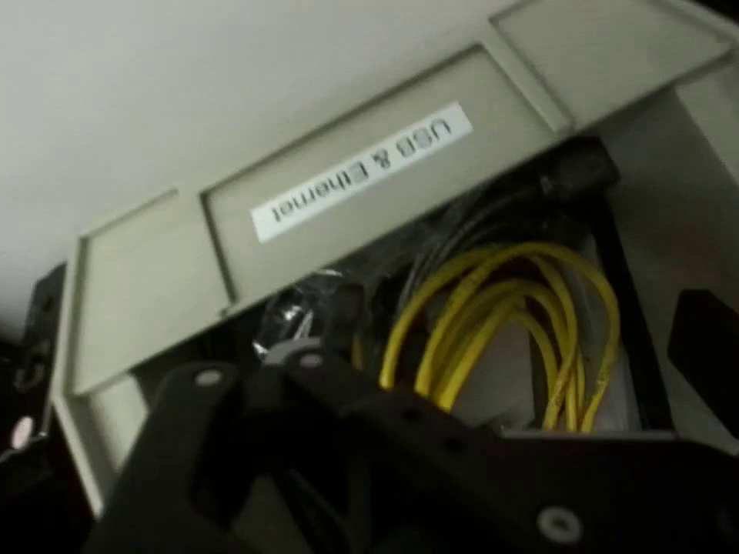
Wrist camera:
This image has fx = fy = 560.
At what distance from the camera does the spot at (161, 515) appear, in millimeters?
Around 77 millimeters.
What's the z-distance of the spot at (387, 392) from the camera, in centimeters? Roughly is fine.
Close to 10 centimeters.
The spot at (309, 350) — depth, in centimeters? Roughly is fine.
I'd say 12 centimeters.
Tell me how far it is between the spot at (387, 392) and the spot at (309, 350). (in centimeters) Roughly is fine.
Approximately 3 centimeters.
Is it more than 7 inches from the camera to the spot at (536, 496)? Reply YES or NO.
NO
